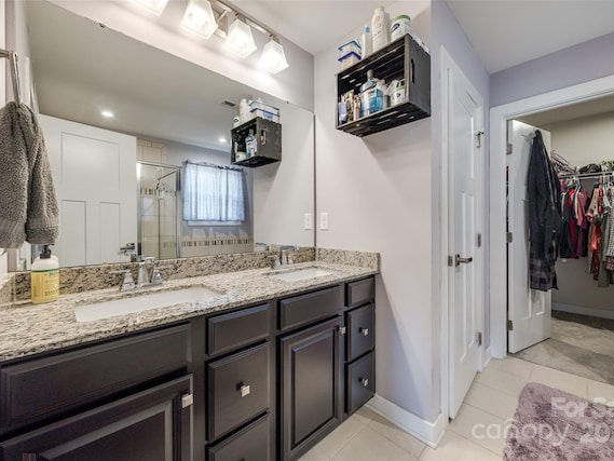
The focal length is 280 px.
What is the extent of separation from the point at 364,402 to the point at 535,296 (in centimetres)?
199

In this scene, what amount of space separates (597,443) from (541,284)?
128 centimetres

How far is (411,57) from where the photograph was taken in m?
1.28

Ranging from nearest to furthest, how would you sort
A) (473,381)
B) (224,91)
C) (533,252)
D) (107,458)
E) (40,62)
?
(107,458) < (40,62) < (224,91) < (473,381) < (533,252)

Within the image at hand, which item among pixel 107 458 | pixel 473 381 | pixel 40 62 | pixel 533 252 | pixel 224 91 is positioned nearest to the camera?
pixel 107 458

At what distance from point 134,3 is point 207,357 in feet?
5.24

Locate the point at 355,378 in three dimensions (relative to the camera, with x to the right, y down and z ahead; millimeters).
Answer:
(285, 857, 1586)

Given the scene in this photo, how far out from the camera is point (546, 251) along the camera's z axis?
2.31 meters

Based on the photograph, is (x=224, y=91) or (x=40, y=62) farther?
(x=224, y=91)

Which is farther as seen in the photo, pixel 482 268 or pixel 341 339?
pixel 482 268

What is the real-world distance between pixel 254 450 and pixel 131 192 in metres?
1.27

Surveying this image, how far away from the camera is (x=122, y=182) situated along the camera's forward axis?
134cm

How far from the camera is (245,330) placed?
1.11 metres

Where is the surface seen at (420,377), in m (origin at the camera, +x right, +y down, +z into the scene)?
(0.63, 0.82, 1.51)

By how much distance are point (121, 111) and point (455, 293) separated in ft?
6.67

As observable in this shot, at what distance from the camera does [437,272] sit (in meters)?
1.48

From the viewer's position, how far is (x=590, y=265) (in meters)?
2.89

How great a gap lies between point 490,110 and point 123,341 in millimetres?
2921

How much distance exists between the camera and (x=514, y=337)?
2322mm

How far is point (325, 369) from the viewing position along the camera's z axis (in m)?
1.41

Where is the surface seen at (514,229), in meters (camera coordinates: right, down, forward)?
(1.78, -0.01, 2.30)

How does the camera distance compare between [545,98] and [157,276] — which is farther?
[545,98]

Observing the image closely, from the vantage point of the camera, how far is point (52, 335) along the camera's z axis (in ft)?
2.48
